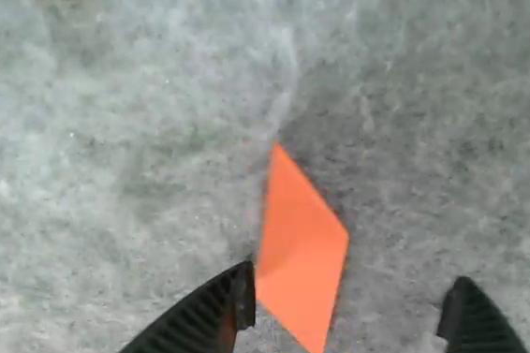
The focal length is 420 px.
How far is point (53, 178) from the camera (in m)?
0.130
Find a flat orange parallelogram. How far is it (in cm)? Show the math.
Pixel: (301, 262)
Endpoints: (261, 246), (344, 257)
Span in the image = √((344 − 261)² + (257 − 246)²) = 84 px
Actual span ≈ 2.7 cm
Distance = focal length × actual span ÷ span in the image = 420 × 2.7 ÷ 84 = 13.5 cm
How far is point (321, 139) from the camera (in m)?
0.125
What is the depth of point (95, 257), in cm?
14.0
